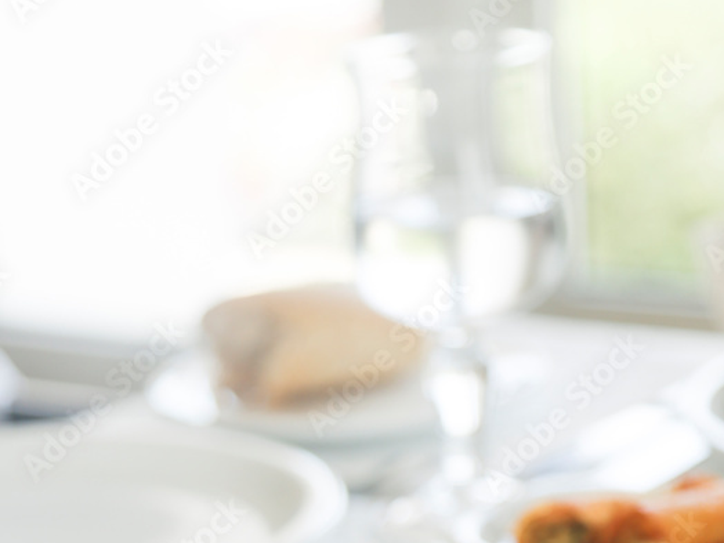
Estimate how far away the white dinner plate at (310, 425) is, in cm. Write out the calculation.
Opposite edges: (147, 388), (439, 422)
Actual span ≈ 10.3 cm
Span in the image = √((439 − 147)² + (422 − 388)²) = 294 px
Focal length ≈ 3420 px
Distance from the camera = focal length × actual span / span in the image = 3420 × 10.3 / 294 = 119.8 cm
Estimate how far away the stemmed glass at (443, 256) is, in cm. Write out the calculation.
Opposite edges: (455, 31), (461, 483)
Actual span ≈ 14.4 cm
Span in the image = √((461 − 455)² + (483 − 31)²) = 452 px
Distance from the camera = focal length × actual span / span in the image = 3420 × 14.4 / 452 = 109.0 cm
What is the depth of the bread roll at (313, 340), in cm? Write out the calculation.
Opposite edges: (216, 364), (423, 334)
Actual span ≈ 7.3 cm
Span in the image = √((423 − 216)² + (364 − 334)²) = 209 px
Distance from the camera = focal length × actual span / span in the image = 3420 × 7.3 / 209 = 119.5 cm
